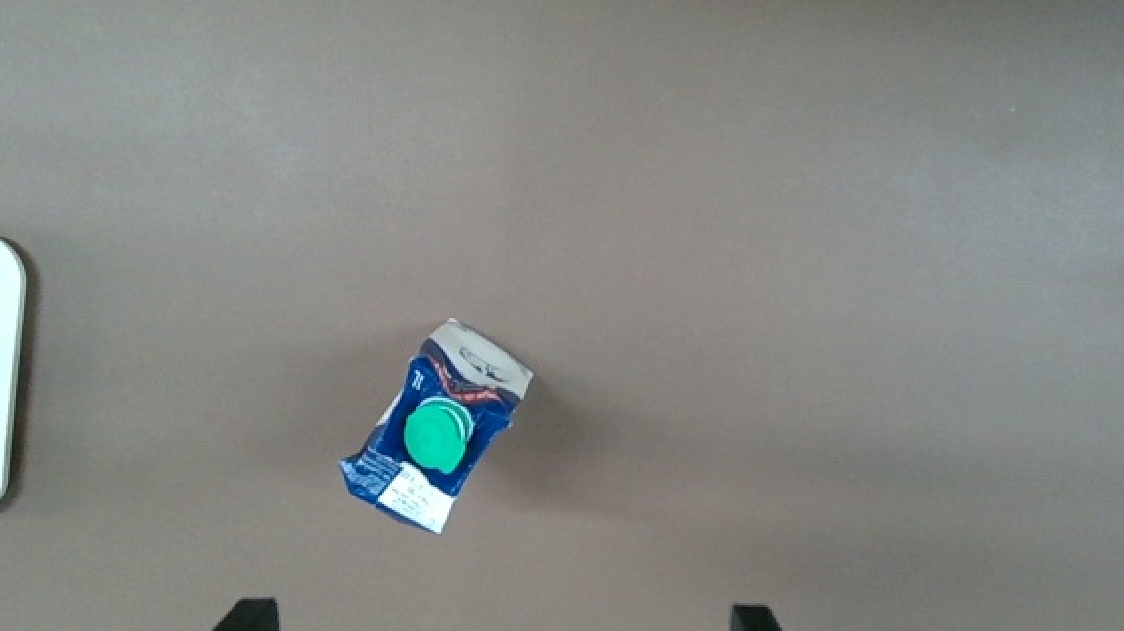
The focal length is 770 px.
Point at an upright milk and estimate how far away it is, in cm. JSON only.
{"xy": [434, 428], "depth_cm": 37.5}
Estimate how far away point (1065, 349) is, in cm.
56.2
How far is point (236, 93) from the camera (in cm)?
55.0
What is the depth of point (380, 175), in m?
0.555
